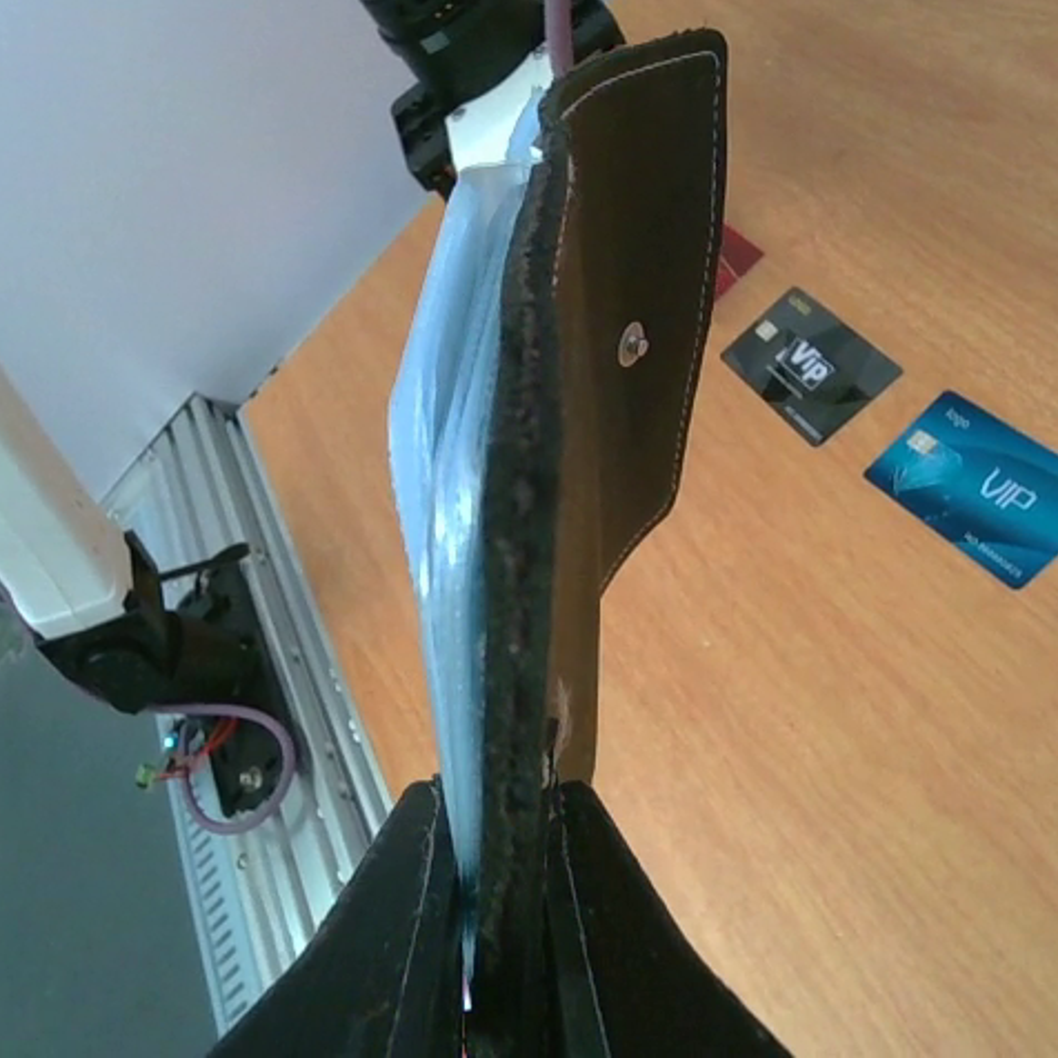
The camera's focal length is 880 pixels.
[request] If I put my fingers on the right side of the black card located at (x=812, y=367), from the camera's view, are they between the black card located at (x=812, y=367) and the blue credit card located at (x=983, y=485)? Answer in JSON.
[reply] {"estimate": "yes"}
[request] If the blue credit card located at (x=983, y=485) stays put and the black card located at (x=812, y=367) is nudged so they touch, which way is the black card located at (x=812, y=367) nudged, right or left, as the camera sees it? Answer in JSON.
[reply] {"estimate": "right"}
